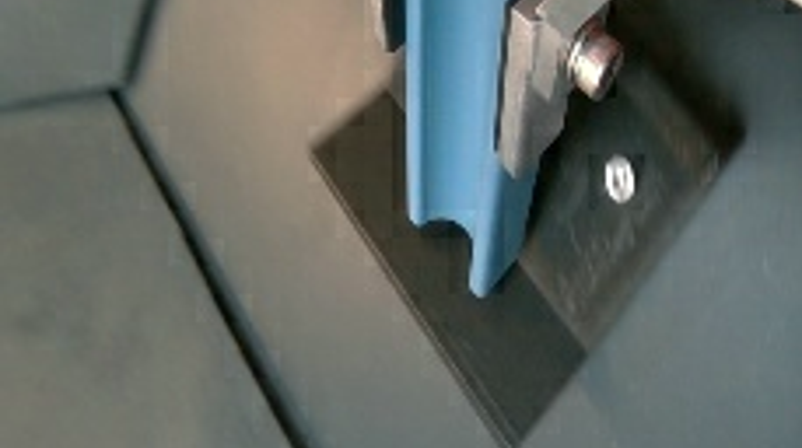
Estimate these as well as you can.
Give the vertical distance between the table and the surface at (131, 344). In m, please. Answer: 0.041
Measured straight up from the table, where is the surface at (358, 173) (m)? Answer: 0.030
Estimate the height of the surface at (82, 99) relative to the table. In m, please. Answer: 0.016
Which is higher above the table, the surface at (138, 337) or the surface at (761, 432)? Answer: surface at (138, 337)
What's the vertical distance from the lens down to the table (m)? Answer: 0.199
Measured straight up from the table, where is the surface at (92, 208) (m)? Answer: 0.032
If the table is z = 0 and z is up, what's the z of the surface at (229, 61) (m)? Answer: 0.000
